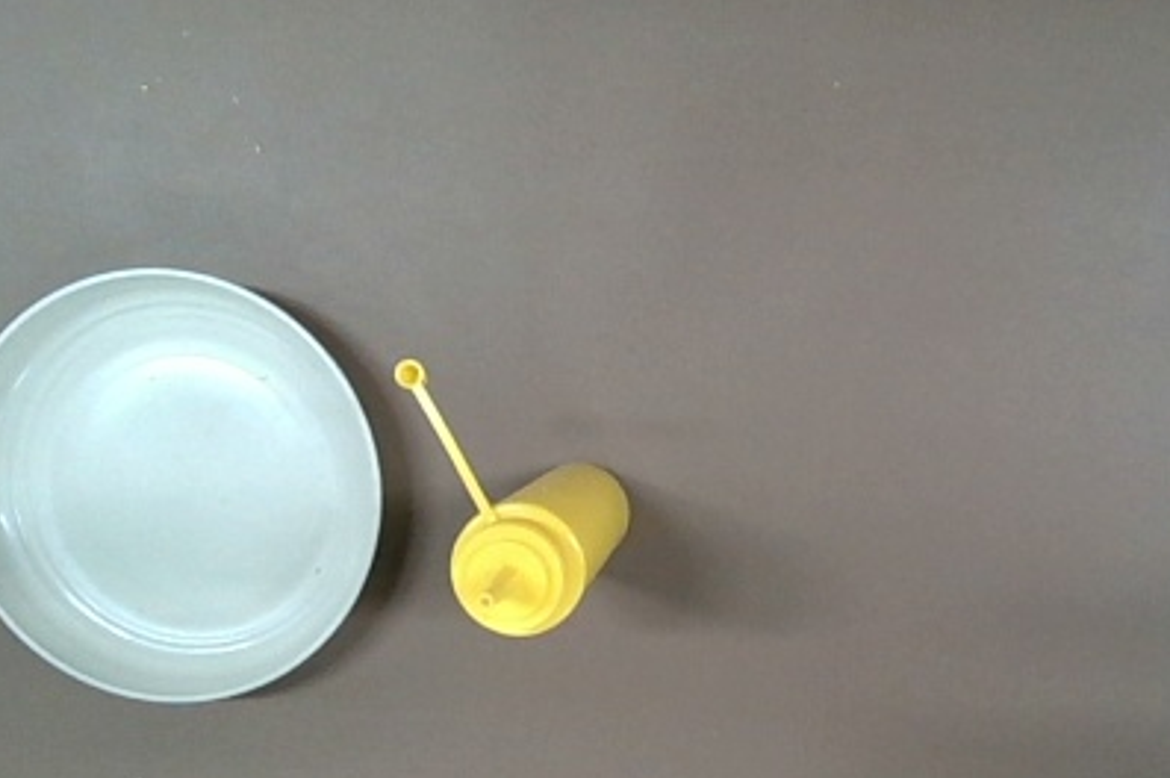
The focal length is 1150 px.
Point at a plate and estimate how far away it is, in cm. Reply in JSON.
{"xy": [163, 478], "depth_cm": 53.1}
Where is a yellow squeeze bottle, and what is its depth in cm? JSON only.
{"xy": [531, 549], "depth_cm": 39.6}
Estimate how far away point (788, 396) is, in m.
0.53
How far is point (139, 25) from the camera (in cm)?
51.6
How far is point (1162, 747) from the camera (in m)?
0.54
